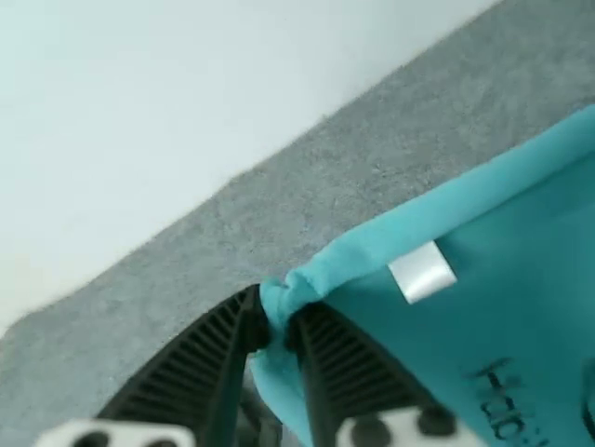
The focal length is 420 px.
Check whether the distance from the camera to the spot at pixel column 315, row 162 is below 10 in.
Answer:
no
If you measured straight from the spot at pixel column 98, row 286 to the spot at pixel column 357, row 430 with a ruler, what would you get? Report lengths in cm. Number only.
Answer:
46.4
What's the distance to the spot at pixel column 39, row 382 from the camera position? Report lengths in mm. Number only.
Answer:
446
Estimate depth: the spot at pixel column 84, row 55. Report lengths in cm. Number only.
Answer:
31.4
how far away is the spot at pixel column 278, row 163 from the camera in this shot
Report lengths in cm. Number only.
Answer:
41.5
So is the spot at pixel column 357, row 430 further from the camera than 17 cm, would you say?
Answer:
no
